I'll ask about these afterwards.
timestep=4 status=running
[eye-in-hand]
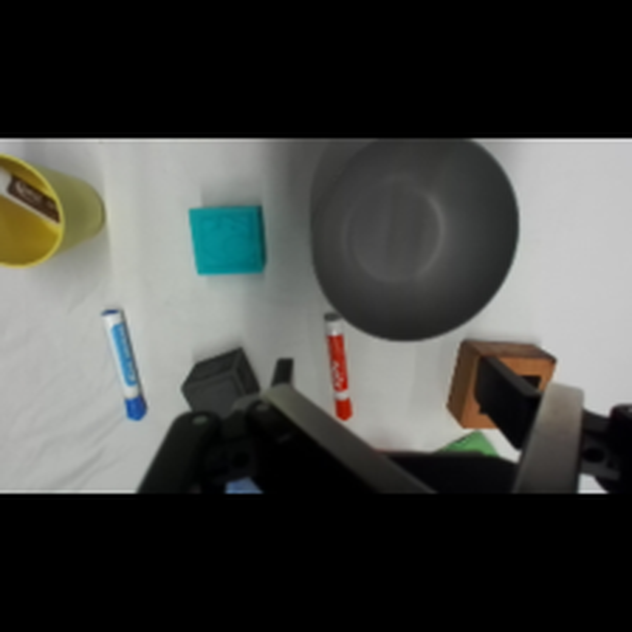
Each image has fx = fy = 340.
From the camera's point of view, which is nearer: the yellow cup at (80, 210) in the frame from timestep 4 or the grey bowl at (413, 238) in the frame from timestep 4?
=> the yellow cup
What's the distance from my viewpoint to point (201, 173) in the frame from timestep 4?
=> 315 millimetres
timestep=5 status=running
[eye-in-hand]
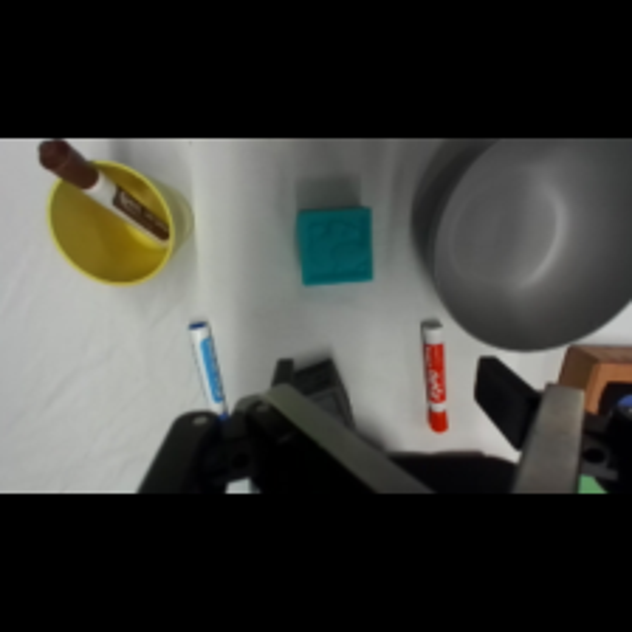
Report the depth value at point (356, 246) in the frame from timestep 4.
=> 342 millimetres
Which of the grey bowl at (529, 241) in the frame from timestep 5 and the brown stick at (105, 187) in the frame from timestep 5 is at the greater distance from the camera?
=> the grey bowl
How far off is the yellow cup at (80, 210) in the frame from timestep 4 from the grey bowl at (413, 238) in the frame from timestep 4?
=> 295 millimetres
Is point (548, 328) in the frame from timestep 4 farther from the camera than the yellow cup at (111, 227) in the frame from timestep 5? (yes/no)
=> yes
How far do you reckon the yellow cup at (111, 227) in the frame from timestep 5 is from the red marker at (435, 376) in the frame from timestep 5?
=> 320 millimetres
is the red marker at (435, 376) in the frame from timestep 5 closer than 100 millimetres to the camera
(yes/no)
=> no
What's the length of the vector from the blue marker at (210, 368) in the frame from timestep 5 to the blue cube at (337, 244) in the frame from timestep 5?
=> 173 millimetres
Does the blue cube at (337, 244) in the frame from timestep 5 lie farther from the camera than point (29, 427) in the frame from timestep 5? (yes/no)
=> no
